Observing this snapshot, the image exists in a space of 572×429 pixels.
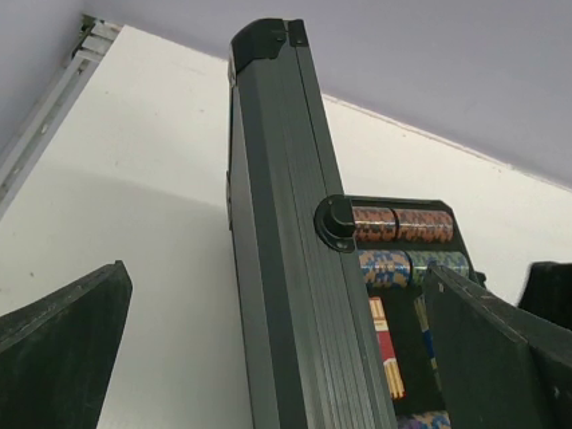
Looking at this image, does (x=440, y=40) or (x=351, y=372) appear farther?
(x=440, y=40)

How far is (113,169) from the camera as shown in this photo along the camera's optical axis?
546mm

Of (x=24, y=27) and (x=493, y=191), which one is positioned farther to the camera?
(x=493, y=191)

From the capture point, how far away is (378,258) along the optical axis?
0.50 metres

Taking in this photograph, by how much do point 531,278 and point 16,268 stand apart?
1.367ft

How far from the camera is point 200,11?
0.65 meters

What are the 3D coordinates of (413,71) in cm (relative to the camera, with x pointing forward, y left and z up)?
(65.9, -16.1, 18.1)

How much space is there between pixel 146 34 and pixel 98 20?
65 mm

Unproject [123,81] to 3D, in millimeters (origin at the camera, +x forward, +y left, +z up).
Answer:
(619, 191, 157)

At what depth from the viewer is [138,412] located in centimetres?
42.4

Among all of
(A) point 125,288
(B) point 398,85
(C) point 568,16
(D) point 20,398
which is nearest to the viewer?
(D) point 20,398

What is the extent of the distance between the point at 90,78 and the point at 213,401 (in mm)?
393

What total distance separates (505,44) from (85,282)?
0.61 m

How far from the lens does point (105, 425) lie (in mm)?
411

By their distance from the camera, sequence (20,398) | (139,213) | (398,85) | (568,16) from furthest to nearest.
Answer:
(398,85), (568,16), (139,213), (20,398)

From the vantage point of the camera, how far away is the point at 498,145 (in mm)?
724

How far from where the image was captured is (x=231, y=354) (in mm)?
473

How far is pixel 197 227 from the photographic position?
537 millimetres

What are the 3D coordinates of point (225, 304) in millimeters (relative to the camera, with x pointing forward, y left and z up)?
(499, 57, -86)

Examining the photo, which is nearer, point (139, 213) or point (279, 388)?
point (279, 388)

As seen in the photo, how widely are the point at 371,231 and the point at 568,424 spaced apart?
1.494ft

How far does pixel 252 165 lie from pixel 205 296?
9.43 inches

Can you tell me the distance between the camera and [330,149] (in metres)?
0.29
